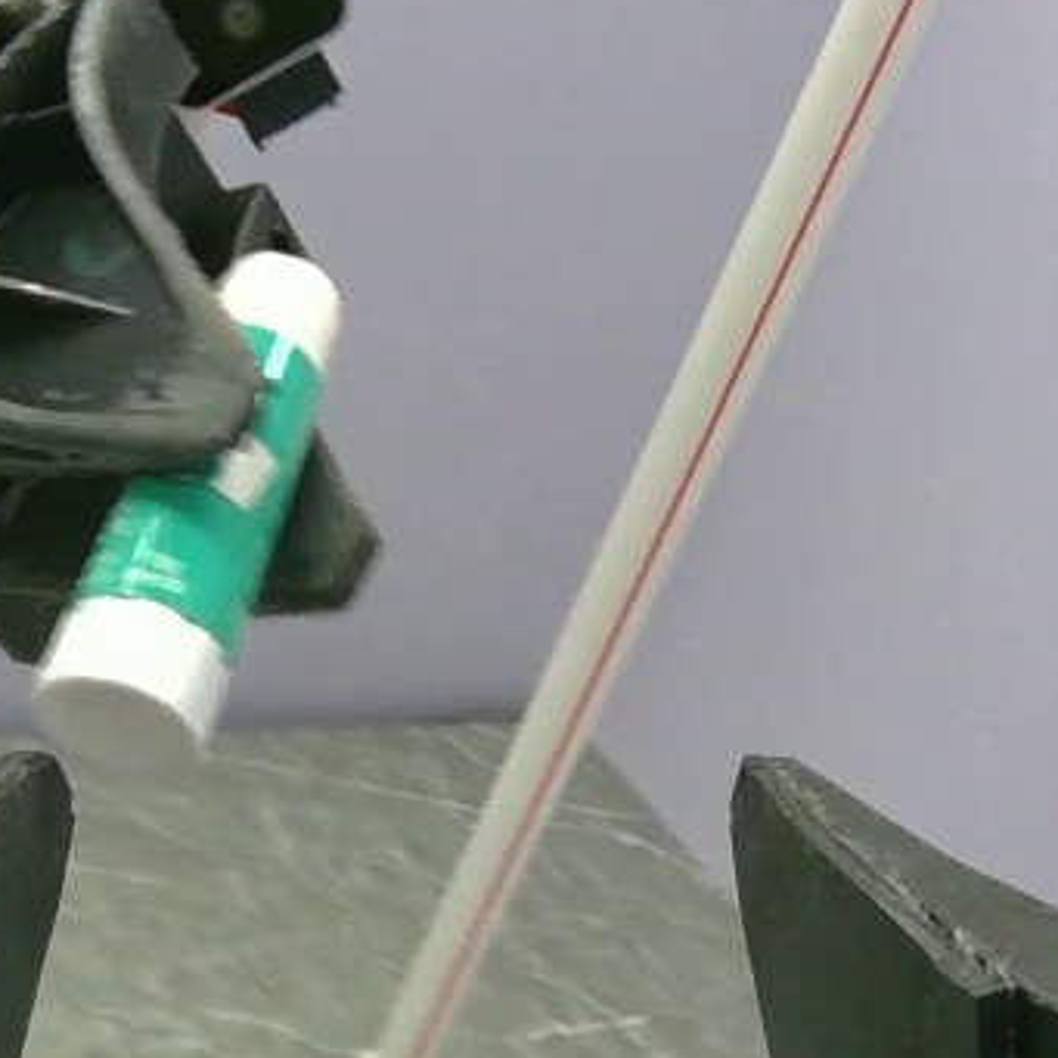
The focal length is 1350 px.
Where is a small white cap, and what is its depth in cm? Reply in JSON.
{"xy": [131, 681], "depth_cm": 14.1}
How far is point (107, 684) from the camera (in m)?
0.14
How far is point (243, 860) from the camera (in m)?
0.78
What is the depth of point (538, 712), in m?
0.52
